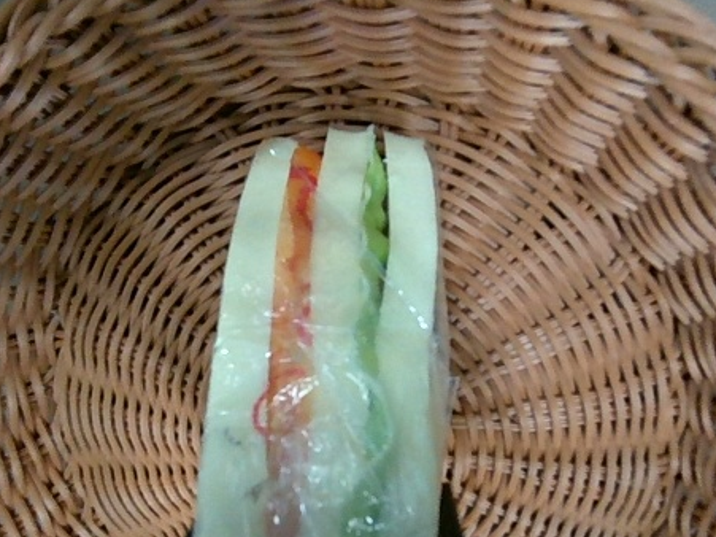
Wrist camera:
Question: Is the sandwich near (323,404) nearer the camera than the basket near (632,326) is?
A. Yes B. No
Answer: A

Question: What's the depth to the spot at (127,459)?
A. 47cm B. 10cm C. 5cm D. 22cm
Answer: D

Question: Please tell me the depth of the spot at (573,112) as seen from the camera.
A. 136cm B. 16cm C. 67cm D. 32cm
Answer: B

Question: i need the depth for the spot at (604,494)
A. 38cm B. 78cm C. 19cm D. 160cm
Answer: C

